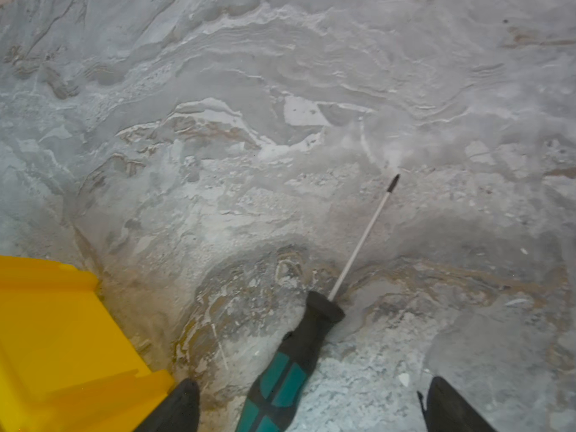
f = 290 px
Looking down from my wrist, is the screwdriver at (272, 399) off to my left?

Yes.

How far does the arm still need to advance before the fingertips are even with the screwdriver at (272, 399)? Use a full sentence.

To be level with the screwdriver at (272, 399), the gripper must still advance 2.5 cm.

